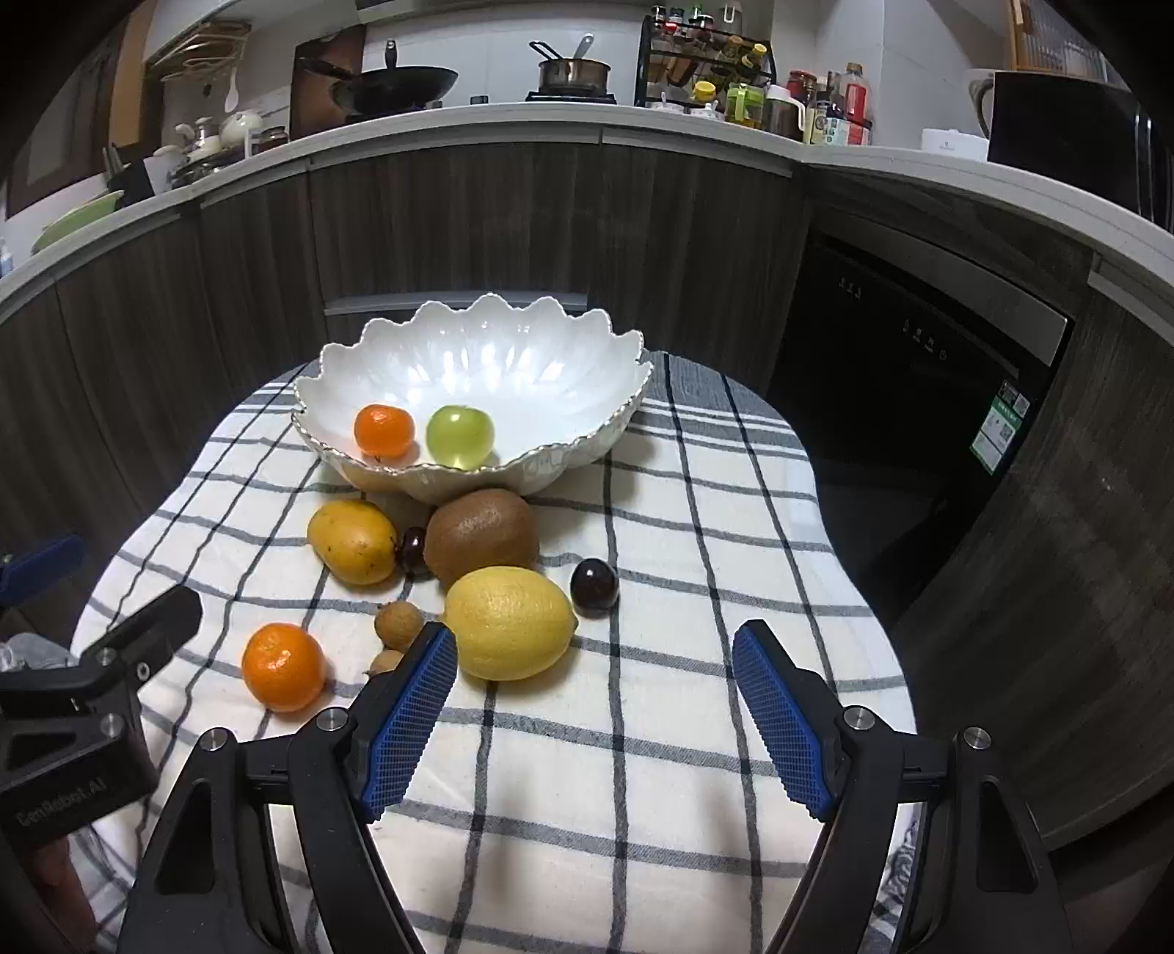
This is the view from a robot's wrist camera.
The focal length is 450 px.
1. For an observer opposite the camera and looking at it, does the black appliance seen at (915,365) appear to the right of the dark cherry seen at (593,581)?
no
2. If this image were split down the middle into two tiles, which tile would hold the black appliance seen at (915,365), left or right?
right
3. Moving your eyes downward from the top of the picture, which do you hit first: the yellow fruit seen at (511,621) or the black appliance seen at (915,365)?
the black appliance
